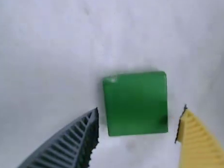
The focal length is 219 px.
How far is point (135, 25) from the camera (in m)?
0.12
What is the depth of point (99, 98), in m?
0.13
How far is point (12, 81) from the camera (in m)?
0.13
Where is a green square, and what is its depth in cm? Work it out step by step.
Location: (135, 103)
Opposite edges: (104, 105), (167, 101)
Apparent size = sqrt((167 - 104)**2 + (105 - 101)**2) = 63 px
True size ~ 3.6 cm
Depth = focal length * true size / apparent size = 219 * 3.6 / 63 = 12.5 cm
